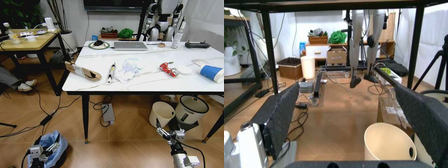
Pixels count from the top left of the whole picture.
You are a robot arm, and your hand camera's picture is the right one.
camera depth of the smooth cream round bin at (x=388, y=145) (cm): 64
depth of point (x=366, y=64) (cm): 206
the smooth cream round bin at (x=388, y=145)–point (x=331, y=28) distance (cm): 221
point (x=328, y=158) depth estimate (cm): 77
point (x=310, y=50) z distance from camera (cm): 227
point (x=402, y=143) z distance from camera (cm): 58
